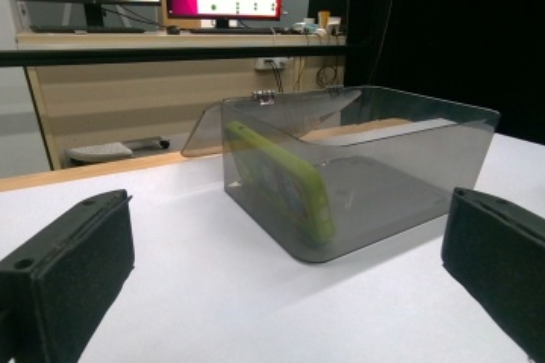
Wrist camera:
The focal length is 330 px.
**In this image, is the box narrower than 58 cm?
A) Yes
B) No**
A) Yes

